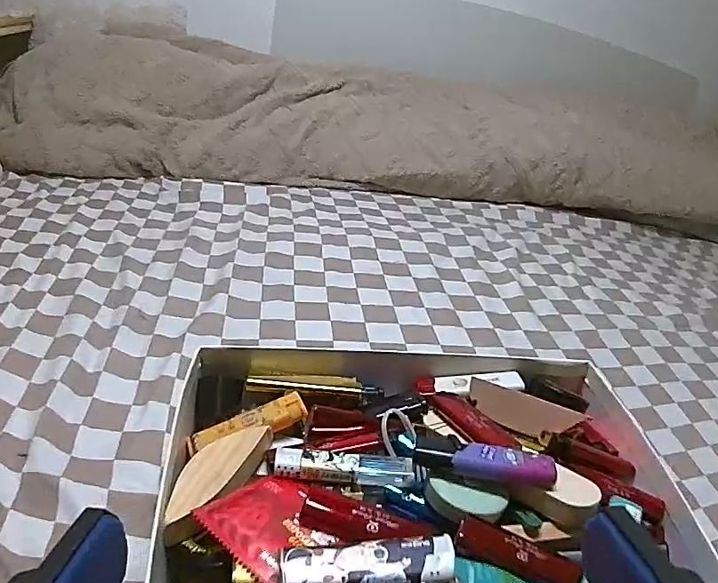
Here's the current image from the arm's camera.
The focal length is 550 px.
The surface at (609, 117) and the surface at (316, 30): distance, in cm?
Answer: Around 69.3 cm.
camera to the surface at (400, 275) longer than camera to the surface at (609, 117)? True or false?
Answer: False.
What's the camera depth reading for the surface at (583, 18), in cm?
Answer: That's 119.8 cm.
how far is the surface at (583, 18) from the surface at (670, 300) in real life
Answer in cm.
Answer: My estimate is 83.0 cm.
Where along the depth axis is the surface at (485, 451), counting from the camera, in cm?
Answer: 28.8 cm, roughly.
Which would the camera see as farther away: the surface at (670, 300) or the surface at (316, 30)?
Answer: The surface at (316, 30) is more distant.
